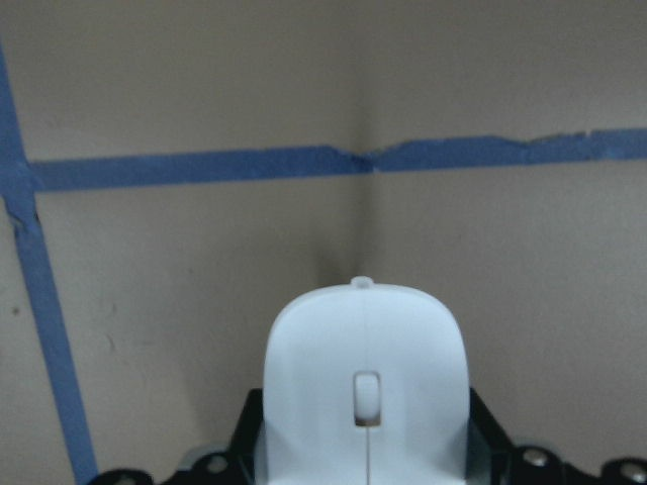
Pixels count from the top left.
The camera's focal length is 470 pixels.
[request] Find the distance between pixel [338, 105] and pixel [567, 85].
A: 0.008m B: 0.017m C: 0.035m D: 0.074m
[reply] D
[request] Pixel [401, 421] or pixel [567, 85], which one's closer?
A: pixel [567, 85] B: pixel [401, 421]
[reply] B
[request] Quick one: depth of pixel [153, 121]?
A: 0.150m B: 0.085m
[reply] A
